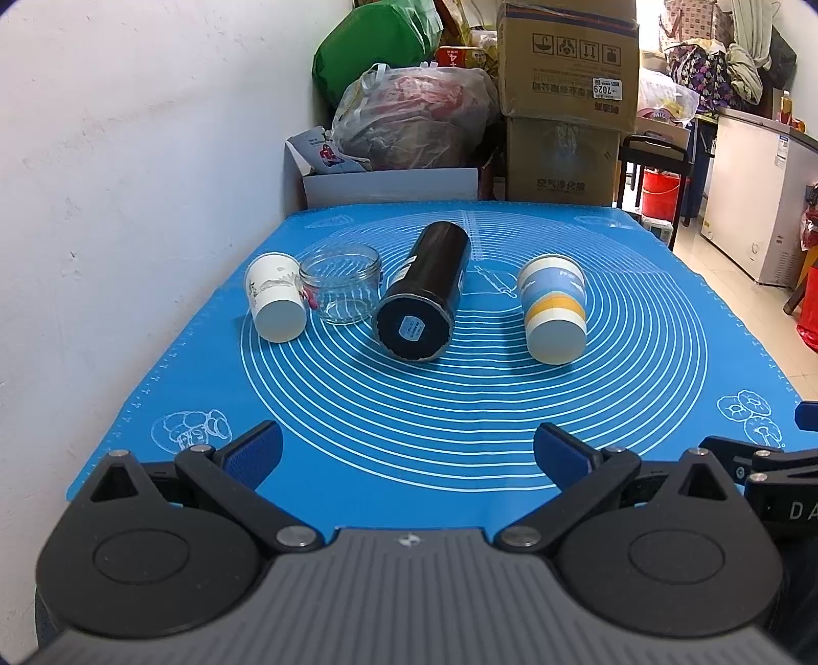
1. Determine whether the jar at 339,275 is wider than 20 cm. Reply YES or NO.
NO.
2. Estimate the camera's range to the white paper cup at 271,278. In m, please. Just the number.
0.364
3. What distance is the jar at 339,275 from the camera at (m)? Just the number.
0.382
